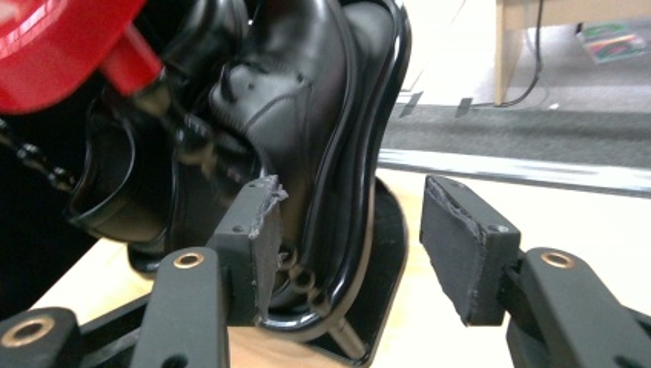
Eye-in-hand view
The camera sees the surface at (x=384, y=36) at a depth of 25.1 centimetres.
Seen from the camera, of the surface at (x=330, y=281) and the surface at (x=154, y=144) the further one is the surface at (x=154, y=144).
Between the surface at (x=496, y=157) and the surface at (x=633, y=218), the greater distance from the camera belongs to the surface at (x=496, y=157).
